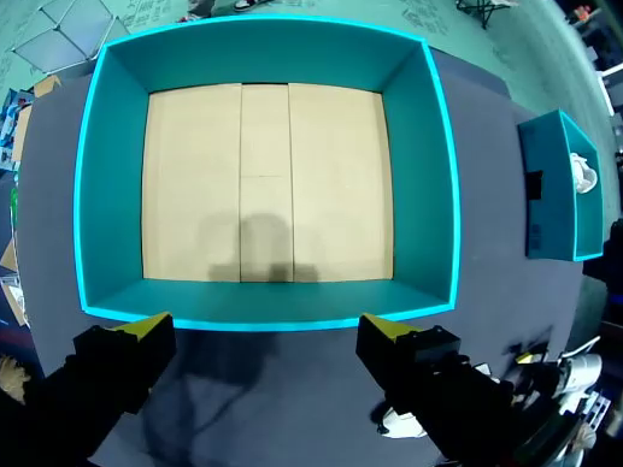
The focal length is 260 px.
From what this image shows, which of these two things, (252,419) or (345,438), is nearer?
(252,419)

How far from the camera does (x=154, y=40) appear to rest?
16.8 cm

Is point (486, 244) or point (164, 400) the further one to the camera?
point (486, 244)

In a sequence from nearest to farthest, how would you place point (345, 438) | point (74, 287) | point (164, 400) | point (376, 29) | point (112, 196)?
point (376, 29) → point (112, 196) → point (74, 287) → point (164, 400) → point (345, 438)

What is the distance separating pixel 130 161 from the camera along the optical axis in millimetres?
252

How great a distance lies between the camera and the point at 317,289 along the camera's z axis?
298 millimetres

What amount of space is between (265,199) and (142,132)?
0.20m

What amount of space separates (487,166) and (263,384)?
0.54 m

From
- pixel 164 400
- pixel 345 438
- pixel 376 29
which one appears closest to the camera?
pixel 376 29

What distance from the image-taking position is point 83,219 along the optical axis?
0.540 ft

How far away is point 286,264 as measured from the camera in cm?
32.7

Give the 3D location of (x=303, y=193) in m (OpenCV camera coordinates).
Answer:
(-0.011, -0.052, 0.327)

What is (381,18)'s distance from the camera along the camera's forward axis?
34.4cm

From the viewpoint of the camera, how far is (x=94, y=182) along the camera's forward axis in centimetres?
17.9

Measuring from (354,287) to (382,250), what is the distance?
74 millimetres

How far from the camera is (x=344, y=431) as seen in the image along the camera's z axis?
36.9 centimetres

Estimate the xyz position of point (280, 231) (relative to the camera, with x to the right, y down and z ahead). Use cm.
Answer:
(-4.0, -0.2, 32.4)

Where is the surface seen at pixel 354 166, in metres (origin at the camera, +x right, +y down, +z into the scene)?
(0.060, -0.090, 0.337)

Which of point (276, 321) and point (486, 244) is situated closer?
point (276, 321)

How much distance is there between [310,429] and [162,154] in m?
0.51

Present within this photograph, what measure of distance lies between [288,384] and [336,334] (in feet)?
0.37

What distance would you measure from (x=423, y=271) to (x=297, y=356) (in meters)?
0.21

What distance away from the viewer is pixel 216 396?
32.9 centimetres
